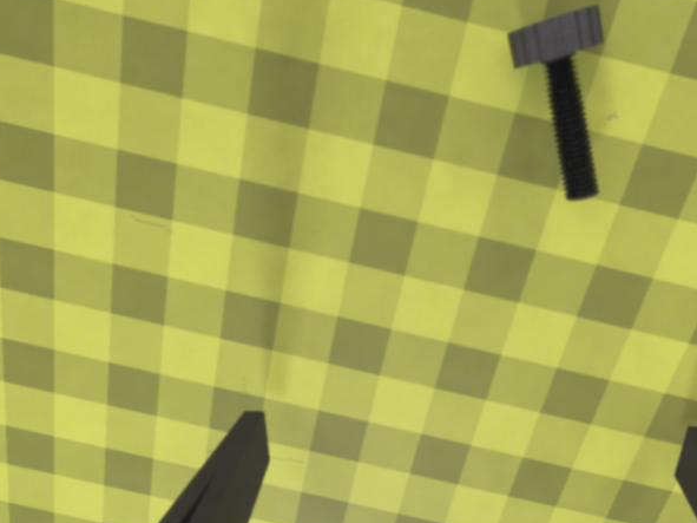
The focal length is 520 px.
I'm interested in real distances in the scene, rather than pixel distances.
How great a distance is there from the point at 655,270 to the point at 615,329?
0.48 inches

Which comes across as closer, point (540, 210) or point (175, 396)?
point (540, 210)

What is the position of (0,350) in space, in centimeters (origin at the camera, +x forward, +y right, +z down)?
(10.6, -6.5, 1.7)

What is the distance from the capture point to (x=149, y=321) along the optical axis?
99 millimetres

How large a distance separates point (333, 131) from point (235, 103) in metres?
0.016

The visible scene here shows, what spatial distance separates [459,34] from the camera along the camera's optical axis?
7.5 centimetres

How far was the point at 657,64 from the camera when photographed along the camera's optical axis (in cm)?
7.2

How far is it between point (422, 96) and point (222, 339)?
0.182 feet

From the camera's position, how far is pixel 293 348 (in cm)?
9.7

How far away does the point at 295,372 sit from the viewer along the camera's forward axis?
0.098m

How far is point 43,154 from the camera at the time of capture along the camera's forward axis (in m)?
0.092

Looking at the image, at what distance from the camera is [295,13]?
78 mm

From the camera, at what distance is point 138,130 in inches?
3.46

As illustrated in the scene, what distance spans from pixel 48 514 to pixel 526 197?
0.118 meters

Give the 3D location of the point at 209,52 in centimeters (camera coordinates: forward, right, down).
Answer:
(8.2, -2.1, -3.2)

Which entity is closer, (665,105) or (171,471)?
(665,105)

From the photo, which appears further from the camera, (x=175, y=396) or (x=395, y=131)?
(x=175, y=396)

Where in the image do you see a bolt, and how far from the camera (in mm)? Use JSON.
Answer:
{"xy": [564, 89], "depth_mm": 68}
